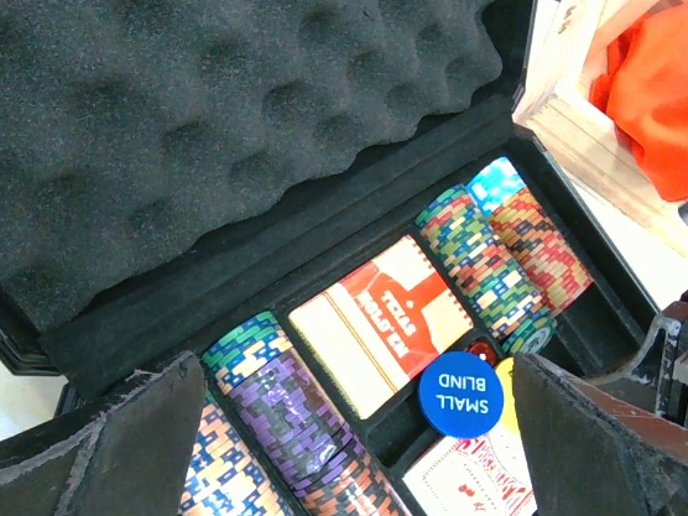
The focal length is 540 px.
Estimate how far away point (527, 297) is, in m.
0.311
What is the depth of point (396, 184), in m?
0.284
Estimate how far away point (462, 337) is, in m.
0.311
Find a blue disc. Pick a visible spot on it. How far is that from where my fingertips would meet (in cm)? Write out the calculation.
Where the fingertips would meet: at (356, 366), depth ≈ 14.9 cm
Blue disc: at (462, 396), depth ≈ 29.3 cm
Forward = object depth - fingertip depth = 29.3 - 14.9 = 14.4 cm
Right of the fingertips ≈ 5.8 cm
Down from the fingertips ≈ 3.5 cm
Straight-line distance = sqrt(forward^2 + right^2 + down^2) = sqrt(14.4^2 + 5.8^2 + 3.5^2) = 15.9 cm
